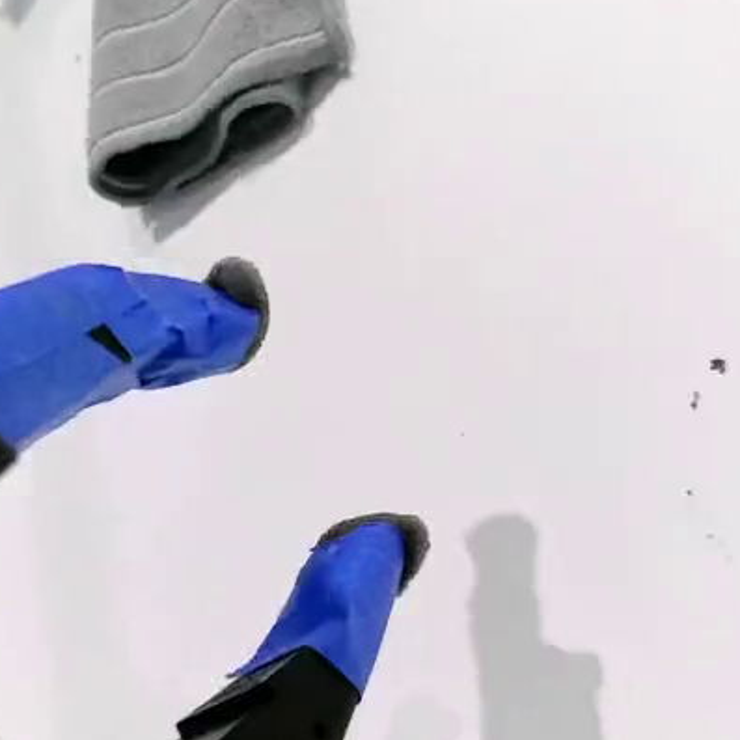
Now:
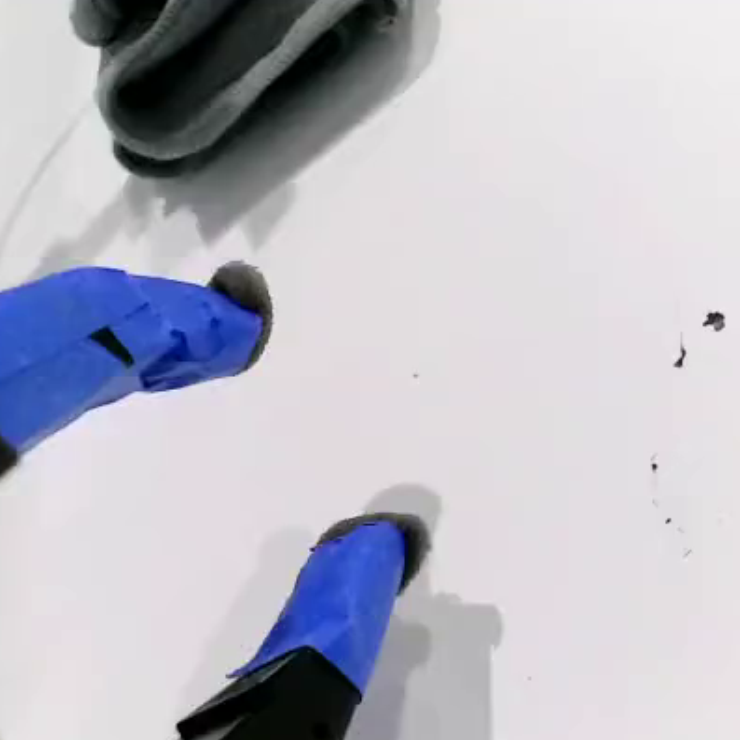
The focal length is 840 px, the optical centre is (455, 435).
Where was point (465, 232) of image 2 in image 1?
[517, 333]
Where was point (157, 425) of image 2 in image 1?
[272, 527]
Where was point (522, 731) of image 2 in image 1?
out of view
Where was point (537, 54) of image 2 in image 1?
[550, 170]
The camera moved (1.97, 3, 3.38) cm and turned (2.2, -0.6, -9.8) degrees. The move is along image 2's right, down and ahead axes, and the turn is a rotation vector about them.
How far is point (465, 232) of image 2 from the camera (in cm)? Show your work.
Same point in image 1: (517, 333)
Lens distortion: small
Without the rotation = (517, 333) rotated by (-2.2, 0.6, 9.8) degrees = (539, 378)
Parallax in y = 378 - 232 = 146 px
Pixels from centre = 378 - 435 = -57 px
Depth = (focal length · move down - pixels from centre · move ahead) / parallax = (840 · 3 - (-57) · 3.38) / 146 = (2520 - (-192.66)) / 146 = 2712.66 / 146 = 18.6 cm
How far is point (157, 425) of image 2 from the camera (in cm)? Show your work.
Same point in image 1: (272, 527)
Lens distortion: small
Without the rotation = (272, 527) rotated by (-2.2, 0.6, 9.8) degrees = (265, 528)
Parallax in x = 265 - 157 = 108 px
Pixels from centre = 265 - 455 = -190 px
Depth = (focal length · move right - pixels from centre · move ahead) / parallax = (840 · 1.97 - (-190) · 3.38) / 108 = (1654.8 - (-642.2)) / 108 = 2297 / 108 = 21.3 cm
